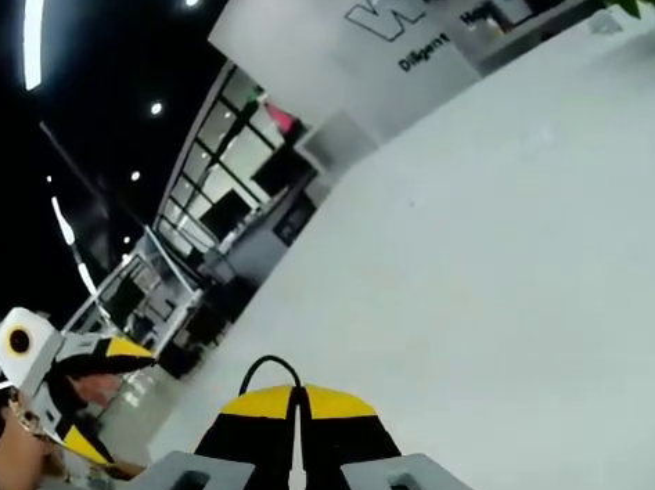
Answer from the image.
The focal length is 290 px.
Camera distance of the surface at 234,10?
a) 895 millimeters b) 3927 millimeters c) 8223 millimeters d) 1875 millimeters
d
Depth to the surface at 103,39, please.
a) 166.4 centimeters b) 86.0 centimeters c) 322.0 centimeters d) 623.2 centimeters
a
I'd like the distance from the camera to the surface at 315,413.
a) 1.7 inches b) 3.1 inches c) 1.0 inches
b
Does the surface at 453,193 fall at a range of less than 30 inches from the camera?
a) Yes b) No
a
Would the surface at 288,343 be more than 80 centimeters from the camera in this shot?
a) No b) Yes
a
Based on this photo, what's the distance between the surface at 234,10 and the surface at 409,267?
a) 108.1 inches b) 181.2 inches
a
